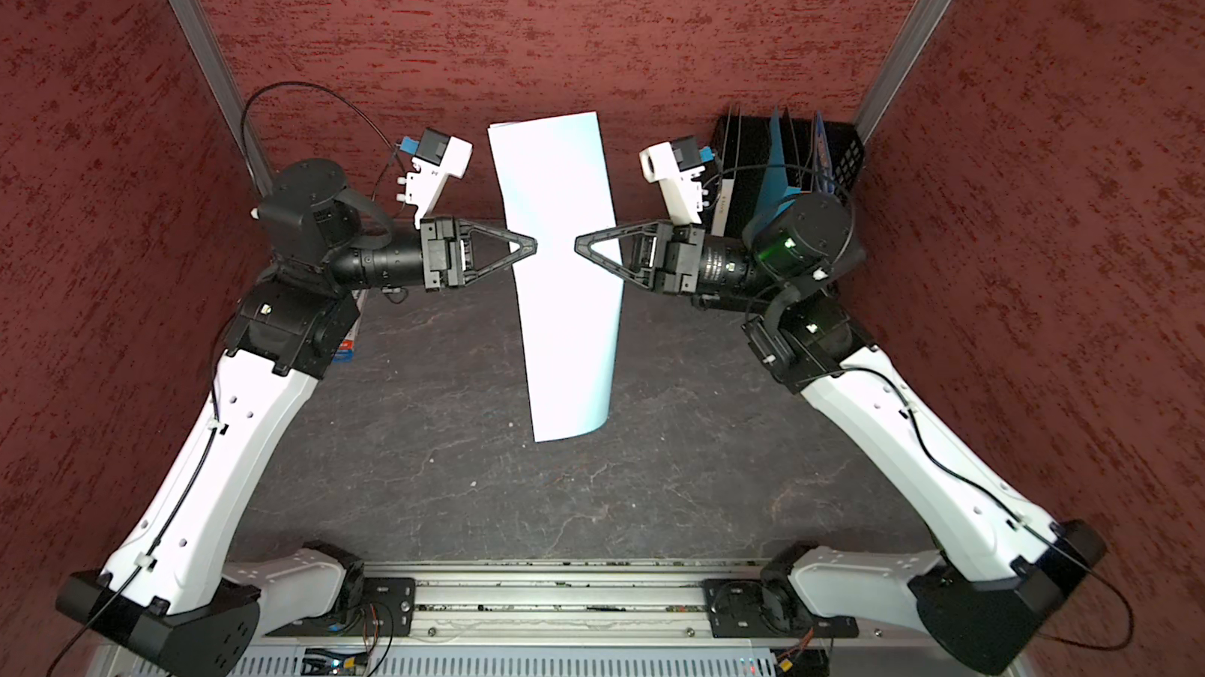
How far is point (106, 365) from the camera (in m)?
0.73
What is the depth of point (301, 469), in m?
0.88
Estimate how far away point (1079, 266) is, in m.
0.66
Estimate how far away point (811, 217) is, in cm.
44.0
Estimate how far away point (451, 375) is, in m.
0.99
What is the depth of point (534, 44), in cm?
93.4
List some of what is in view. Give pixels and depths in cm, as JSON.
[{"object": "aluminium front rail", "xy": [470, 624], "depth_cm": 74.4}, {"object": "blue patterned book", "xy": [823, 163], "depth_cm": 91.1}]
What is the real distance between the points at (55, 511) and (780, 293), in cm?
84.9
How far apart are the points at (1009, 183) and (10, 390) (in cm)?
127.1
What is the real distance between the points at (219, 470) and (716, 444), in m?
0.77
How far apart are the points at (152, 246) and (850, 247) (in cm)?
90.9
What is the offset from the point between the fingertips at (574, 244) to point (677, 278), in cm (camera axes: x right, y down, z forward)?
8.6, 3.1, -3.8
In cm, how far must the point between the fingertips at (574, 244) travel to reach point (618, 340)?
10.4
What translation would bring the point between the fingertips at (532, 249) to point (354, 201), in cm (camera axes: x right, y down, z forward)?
-14.1, -3.3, -9.2
